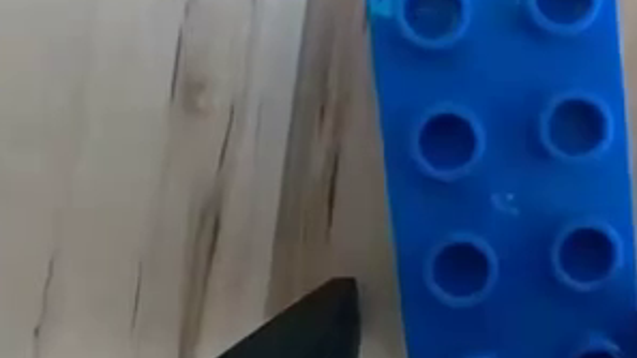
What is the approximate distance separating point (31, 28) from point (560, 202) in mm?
84

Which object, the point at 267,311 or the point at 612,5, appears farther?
the point at 267,311

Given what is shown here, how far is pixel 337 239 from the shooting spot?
0.371 feet

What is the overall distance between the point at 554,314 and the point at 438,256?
17 mm

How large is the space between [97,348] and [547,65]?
0.272ft

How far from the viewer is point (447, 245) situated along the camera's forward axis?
0.087m

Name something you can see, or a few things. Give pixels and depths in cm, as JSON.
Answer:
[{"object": "blue eight-stud block", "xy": [505, 183], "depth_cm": 8.7}]

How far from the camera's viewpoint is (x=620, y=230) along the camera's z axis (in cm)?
8.5

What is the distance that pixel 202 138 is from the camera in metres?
0.114

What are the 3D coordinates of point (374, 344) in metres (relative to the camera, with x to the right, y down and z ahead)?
(0.009, 0.027, 0.114)

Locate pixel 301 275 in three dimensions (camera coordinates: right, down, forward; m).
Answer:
(-0.002, 0.016, 0.114)

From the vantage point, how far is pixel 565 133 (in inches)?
3.36

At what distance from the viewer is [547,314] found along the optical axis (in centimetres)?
8.7

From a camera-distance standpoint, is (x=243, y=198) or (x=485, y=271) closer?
(x=485, y=271)

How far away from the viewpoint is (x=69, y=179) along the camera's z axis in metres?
0.116

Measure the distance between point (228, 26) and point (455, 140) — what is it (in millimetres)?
44

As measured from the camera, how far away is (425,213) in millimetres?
88
